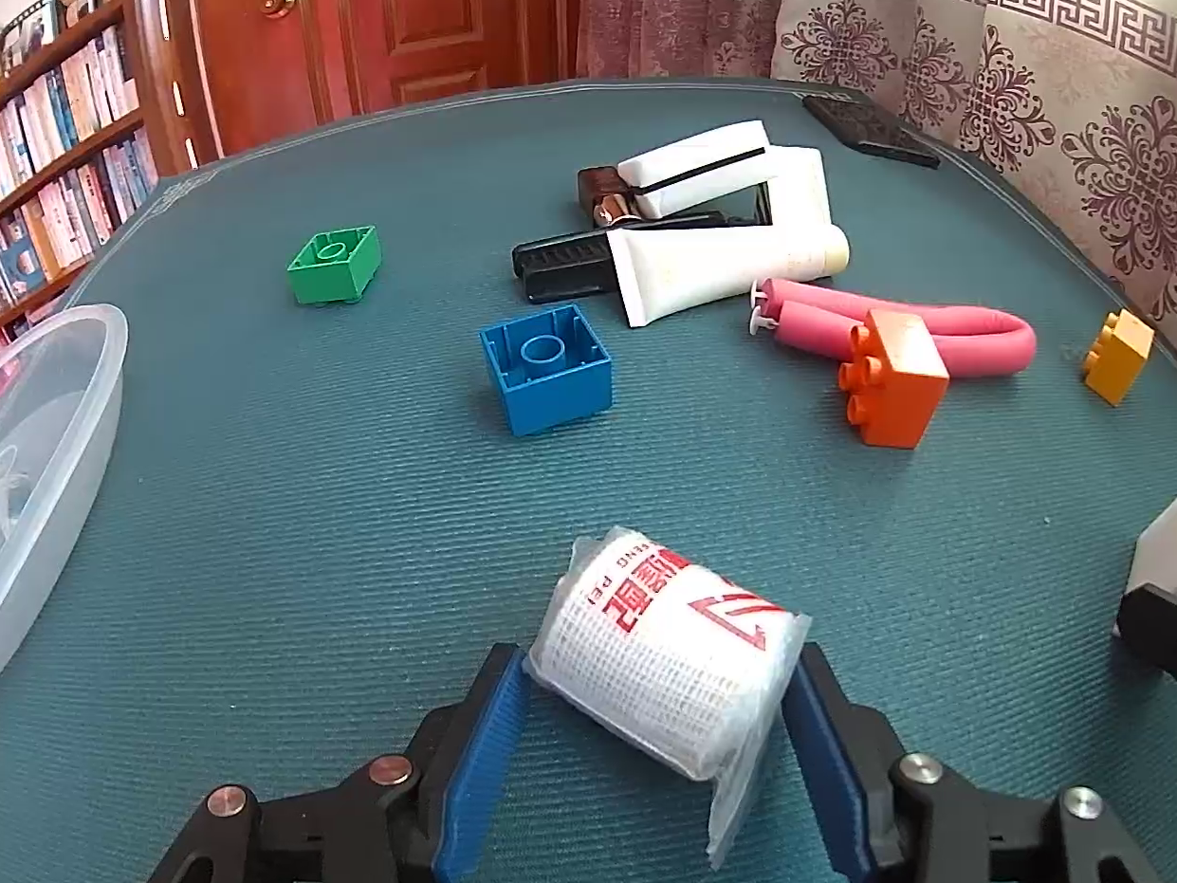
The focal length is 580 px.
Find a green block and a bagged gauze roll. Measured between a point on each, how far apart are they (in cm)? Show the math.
Green block: at (330, 271), depth ~ 19.7 cm
Bagged gauze roll: at (667, 653), depth ~ 9.6 cm
Offset in the image plane ~ 18.0 cm
Depth offset = 19.7 - 9.6 = 10.1 cm
Total distance = sqrt(offset in the image plane**2 + depth offset**2) = sqrt(18.0**2 + 10.1**2) = 20.6 cm
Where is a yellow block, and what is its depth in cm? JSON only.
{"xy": [1126, 340], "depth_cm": 17.8}
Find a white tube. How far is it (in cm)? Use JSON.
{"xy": [667, 271], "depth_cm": 20.2}
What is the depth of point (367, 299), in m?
0.216
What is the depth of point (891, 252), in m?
0.255
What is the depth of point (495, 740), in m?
0.092
